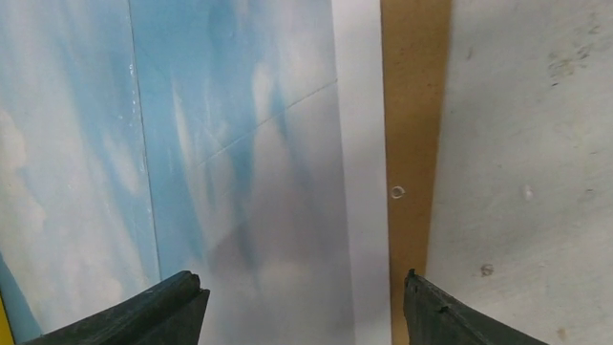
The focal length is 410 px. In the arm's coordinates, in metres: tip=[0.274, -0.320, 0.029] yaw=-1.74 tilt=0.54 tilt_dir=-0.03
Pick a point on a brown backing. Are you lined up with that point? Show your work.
Brown backing: pixel (416, 23)
Spot straight below the gripper: (304, 267)
Offset right in the picture ≈ 0.035 m
Offset up in the picture ≈ 0.085 m
Picture right, in the arm's axes = (cos(yaw), sin(yaw)) = (cos(-1.74), sin(-1.74)) = (-0.168, -0.986)
Picture up, in the arm's axes = (-sin(yaw), cos(yaw)) = (0.986, -0.168)
Move = offset right × picture right + offset up × picture up = 0.035 × (-0.168, -0.986) + 0.085 × (0.986, -0.168) = (0.078, -0.049) m
Target = tip + move = (0.274, -0.320) + (0.078, -0.049) = (0.352, -0.369) m
Distance to move = √(0.078² + (-0.049)²) = 0.092 m
Lined up (within 0.02 m)? 0.092 ≥ 0.02, so no
